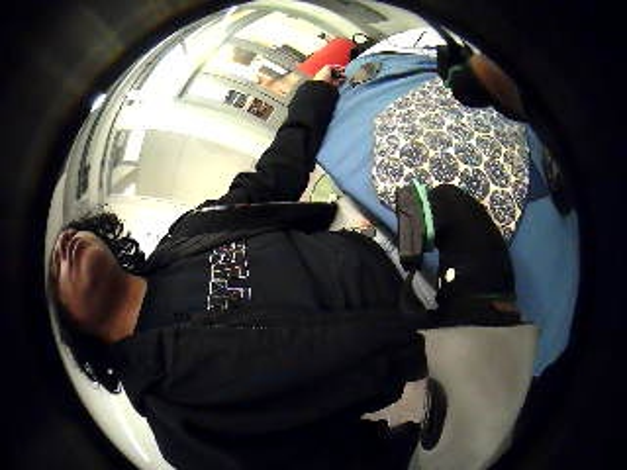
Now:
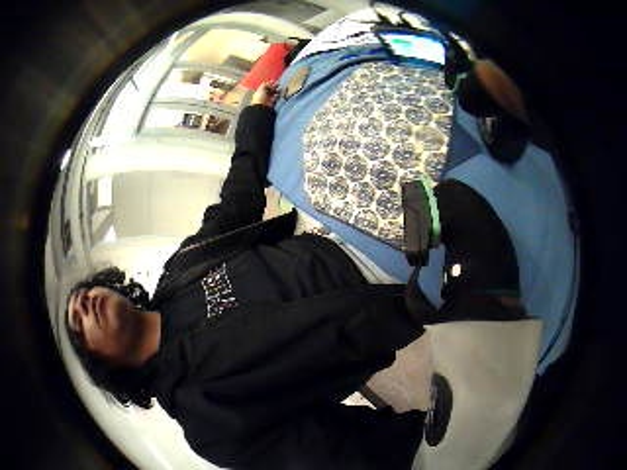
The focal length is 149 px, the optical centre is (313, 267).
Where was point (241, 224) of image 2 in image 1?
[274, 198]
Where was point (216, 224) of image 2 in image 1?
[245, 192]
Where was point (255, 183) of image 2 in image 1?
[301, 160]
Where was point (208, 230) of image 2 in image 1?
[234, 197]
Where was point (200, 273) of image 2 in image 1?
[211, 244]
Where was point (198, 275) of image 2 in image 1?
[208, 246]
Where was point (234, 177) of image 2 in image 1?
[279, 147]
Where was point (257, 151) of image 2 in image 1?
[312, 127]
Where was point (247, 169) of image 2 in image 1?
[296, 142]
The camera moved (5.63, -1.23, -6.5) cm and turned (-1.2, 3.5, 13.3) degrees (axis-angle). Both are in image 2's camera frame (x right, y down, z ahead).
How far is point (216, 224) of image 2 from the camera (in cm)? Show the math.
Match in image 1: (245, 192)
Lens distortion: too large to triangulate
Depth by eye ≈ 33.1 cm
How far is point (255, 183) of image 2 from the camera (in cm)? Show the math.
Match in image 1: (301, 160)
Lens distortion: too large to triangulate
Depth by eye ≈ 34.3 cm
